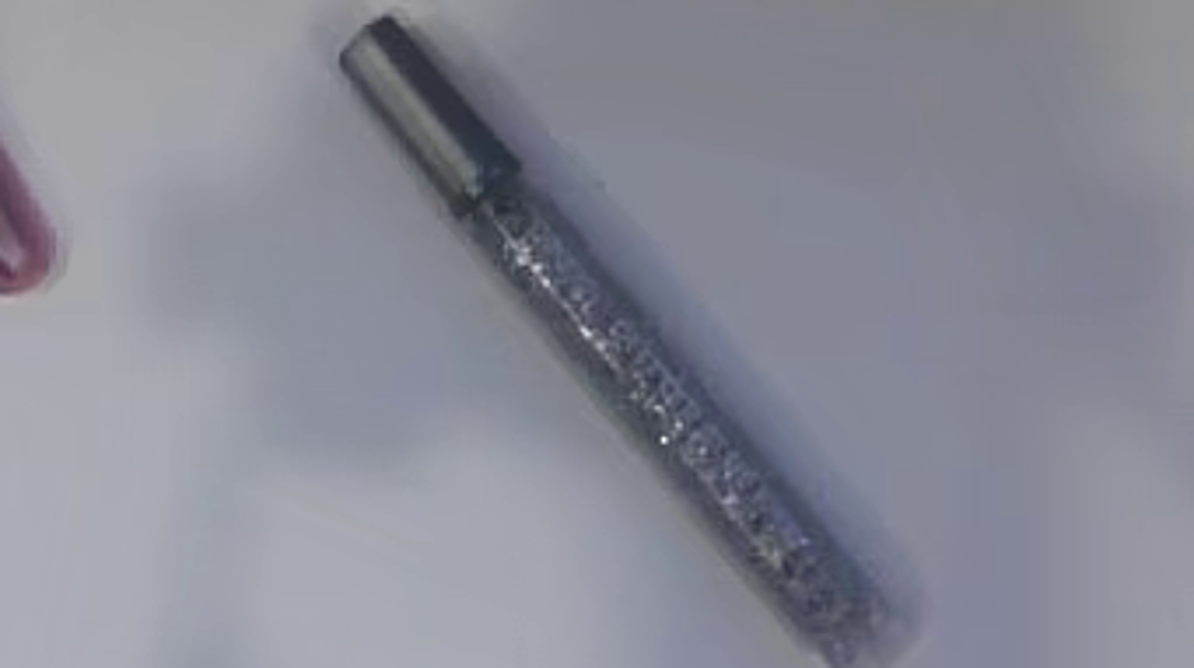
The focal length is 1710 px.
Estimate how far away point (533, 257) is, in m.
0.273
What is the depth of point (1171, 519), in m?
0.281
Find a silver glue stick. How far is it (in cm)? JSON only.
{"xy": [632, 351], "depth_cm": 27.2}
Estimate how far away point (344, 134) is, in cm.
28.6
